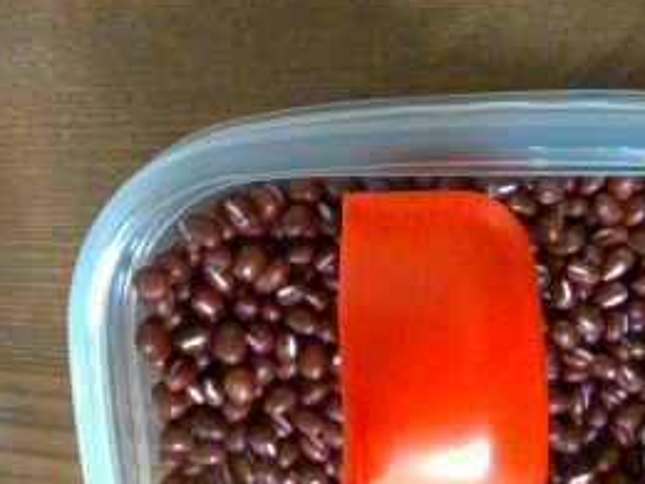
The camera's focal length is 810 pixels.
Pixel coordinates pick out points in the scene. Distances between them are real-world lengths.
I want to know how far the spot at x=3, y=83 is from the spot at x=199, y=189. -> ~11.4cm
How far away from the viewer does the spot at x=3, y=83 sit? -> Approximately 23.2cm.
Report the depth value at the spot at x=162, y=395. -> About 16.4cm from the camera.
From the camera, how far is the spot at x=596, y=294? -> 16.8cm or so.
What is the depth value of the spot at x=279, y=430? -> Maybe 16.8cm.
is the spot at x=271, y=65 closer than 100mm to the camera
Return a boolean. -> False
